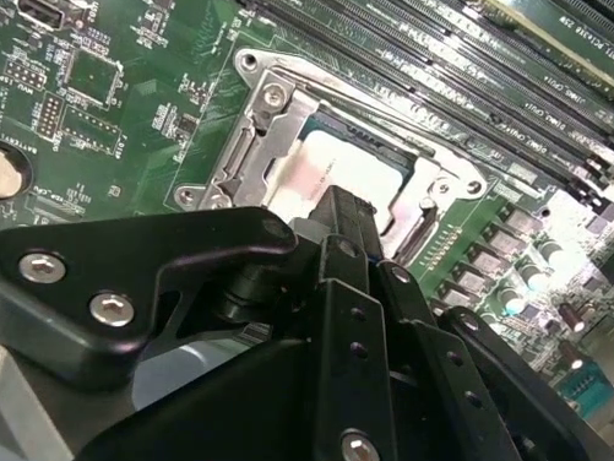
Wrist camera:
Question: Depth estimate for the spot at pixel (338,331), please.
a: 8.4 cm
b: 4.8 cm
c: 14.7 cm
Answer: a

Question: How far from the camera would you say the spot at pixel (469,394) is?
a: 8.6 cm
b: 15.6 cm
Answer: a

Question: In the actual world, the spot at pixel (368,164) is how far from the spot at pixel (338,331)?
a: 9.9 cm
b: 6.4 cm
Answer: a

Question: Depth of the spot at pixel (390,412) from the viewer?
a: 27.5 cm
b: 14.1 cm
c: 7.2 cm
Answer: c

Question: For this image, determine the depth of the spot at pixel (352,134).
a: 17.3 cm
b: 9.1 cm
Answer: a

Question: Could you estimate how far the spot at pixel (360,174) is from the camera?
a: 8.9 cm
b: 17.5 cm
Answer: b

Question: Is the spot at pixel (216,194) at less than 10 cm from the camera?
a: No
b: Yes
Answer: a

